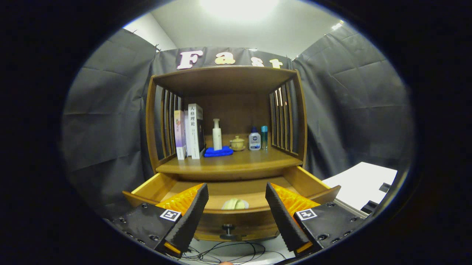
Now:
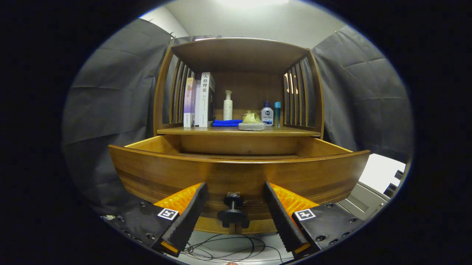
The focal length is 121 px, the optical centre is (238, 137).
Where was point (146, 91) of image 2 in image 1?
[136, 114]
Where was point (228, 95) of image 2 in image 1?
[216, 123]
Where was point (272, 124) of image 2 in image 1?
[260, 148]
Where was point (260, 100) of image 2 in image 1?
[247, 122]
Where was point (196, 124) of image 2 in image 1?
[189, 155]
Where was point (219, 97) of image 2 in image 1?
[208, 123]
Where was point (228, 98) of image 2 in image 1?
[216, 126]
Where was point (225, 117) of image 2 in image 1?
[215, 146]
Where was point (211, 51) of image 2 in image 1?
[195, 80]
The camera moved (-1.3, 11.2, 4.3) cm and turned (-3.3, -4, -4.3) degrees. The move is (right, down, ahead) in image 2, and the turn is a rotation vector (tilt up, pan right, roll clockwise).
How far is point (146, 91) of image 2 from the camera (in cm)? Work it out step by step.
Match in image 1: (136, 114)
Lens distortion: too large to triangulate
Estimated depth ≈ 69.7 cm
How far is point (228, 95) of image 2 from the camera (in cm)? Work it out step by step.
Match in image 1: (216, 123)
Lens distortion: too large to triangulate
Estimated depth ≈ 55.9 cm
